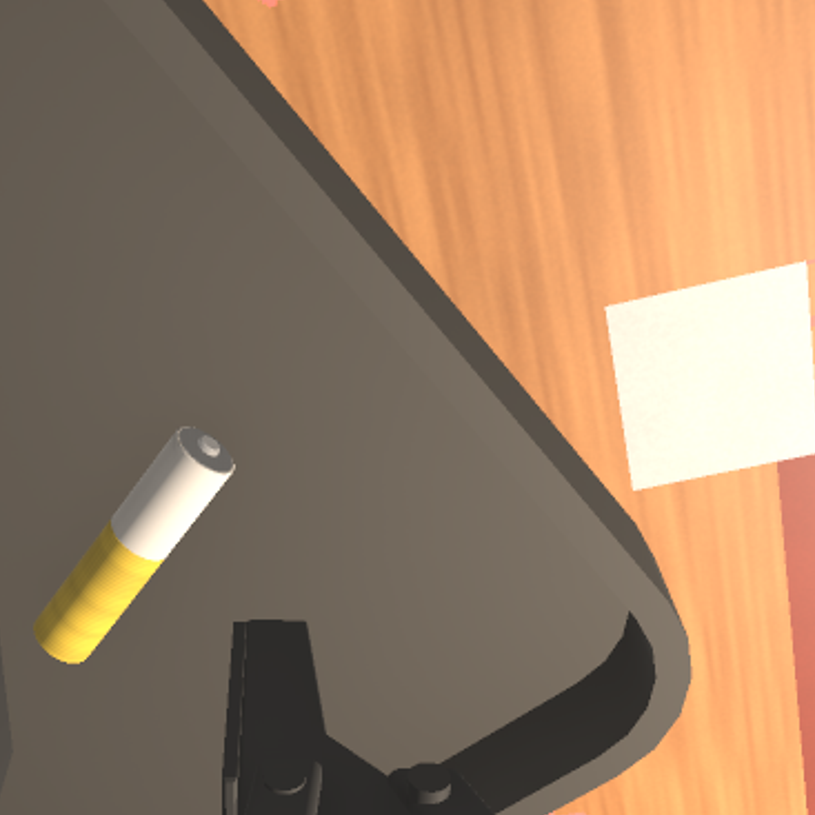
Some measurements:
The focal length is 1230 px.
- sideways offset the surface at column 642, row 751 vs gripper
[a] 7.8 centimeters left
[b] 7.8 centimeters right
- b
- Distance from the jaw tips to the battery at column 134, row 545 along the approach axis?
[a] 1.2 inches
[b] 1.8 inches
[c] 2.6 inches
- a
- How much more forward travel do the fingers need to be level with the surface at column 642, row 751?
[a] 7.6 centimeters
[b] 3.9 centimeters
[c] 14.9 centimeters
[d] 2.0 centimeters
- d
